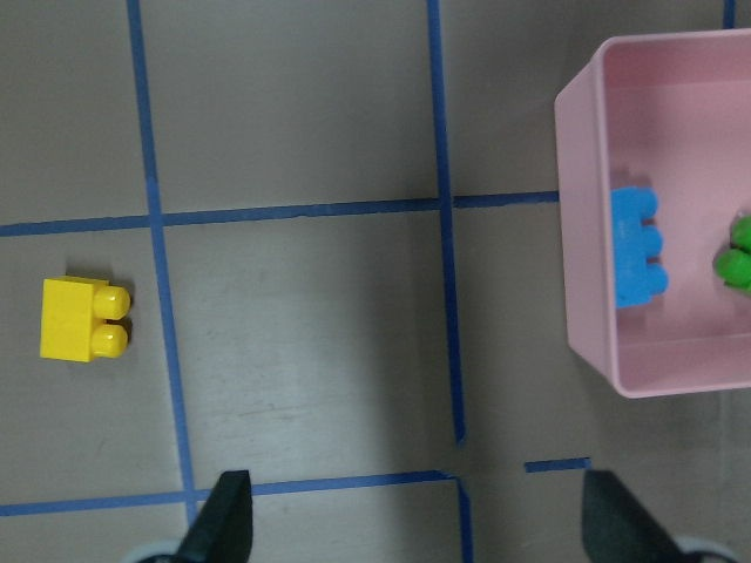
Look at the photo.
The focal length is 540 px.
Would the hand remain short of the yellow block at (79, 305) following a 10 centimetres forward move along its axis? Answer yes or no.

yes

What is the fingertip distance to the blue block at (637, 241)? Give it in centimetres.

around 34.4 centimetres

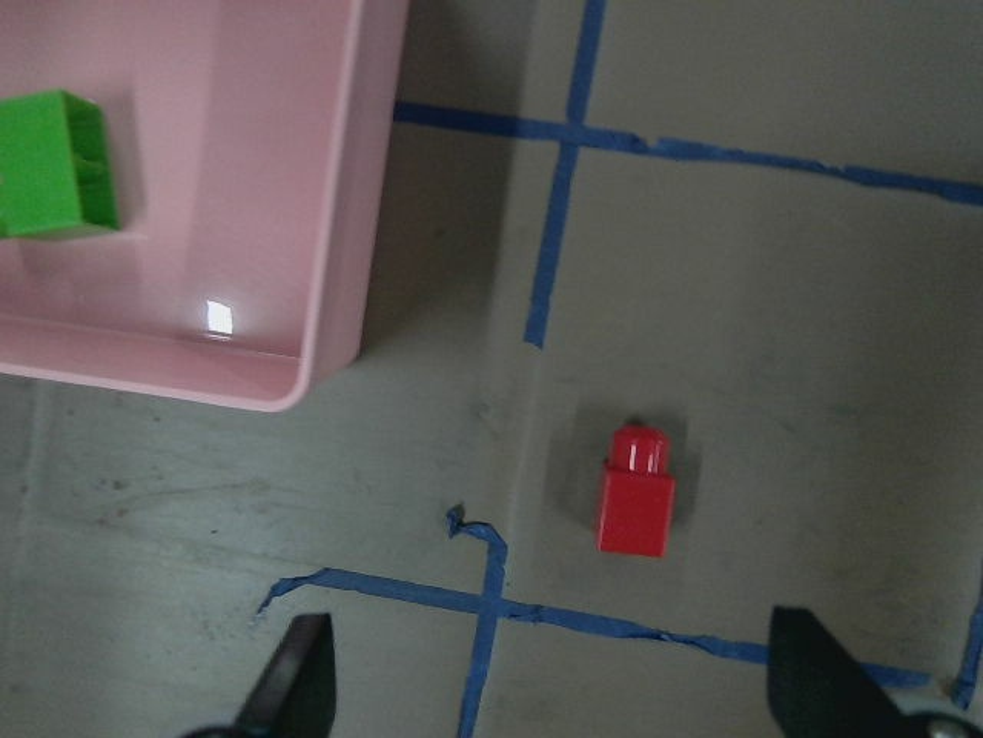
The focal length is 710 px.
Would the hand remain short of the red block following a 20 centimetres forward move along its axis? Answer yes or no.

no

